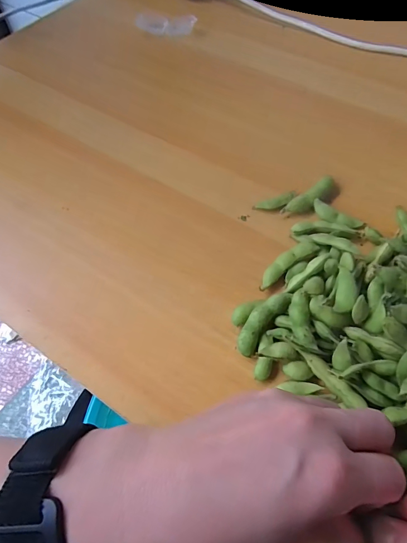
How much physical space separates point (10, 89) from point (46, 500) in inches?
16.51

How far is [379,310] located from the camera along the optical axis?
0.771 feet

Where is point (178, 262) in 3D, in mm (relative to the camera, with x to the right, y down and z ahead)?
(-20, -7, 299)

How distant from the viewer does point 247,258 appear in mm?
299

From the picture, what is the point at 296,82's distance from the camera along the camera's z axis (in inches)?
16.18

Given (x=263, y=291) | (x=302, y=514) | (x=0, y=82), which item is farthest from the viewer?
(x=0, y=82)

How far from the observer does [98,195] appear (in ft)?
1.104

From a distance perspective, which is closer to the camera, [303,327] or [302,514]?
[302,514]

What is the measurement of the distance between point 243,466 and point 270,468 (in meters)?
0.011

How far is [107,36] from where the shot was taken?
1.554ft

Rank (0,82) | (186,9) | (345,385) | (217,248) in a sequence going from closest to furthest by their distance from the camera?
(345,385) < (217,248) < (0,82) < (186,9)

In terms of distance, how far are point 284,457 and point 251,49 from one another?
45.0 cm

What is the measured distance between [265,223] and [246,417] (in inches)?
7.23

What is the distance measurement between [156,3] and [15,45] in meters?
0.197

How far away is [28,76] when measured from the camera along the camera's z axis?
1.386 feet

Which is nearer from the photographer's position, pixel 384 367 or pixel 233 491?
pixel 233 491

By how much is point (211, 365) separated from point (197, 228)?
12.2 cm

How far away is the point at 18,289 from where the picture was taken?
11.02 inches

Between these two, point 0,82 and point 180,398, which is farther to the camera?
point 0,82

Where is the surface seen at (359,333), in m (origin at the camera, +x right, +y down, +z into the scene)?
(0.099, 0.039, 0.235)

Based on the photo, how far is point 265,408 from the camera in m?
0.173

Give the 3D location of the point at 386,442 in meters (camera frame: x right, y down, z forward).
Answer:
(0.089, 0.084, 0.181)

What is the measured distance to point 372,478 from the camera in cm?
16.1
